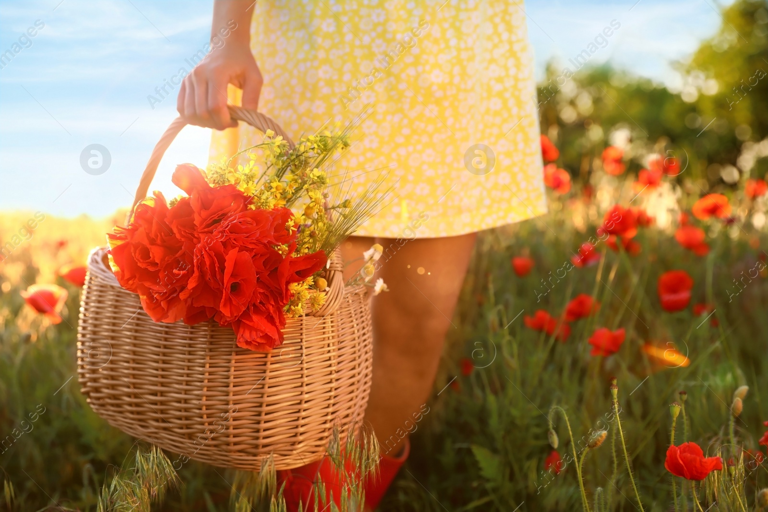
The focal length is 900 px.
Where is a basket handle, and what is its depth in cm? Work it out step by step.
Pixel: (261, 126)
Edges: (171, 125), (342, 280)
Span in the image = √((342 − 171)² + (280 − 125)²) = 231 px
Physical span ≈ 30.0 cm
Distance from the camera = focal length × physical span / span in the image = 900 × 30.0 / 231 = 116.9 cm
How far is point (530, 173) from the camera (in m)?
1.50
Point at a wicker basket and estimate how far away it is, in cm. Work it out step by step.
Pixel: (219, 372)
Edges: (78, 338), (366, 399)
Span in the image = √((366 − 78)² + (399 − 338)²) = 294 px
Physical span ≈ 36.9 cm
Distance from the camera = focal length × physical span / span in the image = 900 × 36.9 / 294 = 113.0 cm
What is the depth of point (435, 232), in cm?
140.9
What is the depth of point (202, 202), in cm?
106.7
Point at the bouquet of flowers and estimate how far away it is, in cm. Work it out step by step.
Pixel: (241, 239)
Edges: (130, 290), (379, 180)
Span in the image = √((379 − 130)² + (290 − 180)²) = 272 px
Physical span ≈ 32.0 cm
Distance from the camera = focal length × physical span / span in the image = 900 × 32.0 / 272 = 105.9 cm
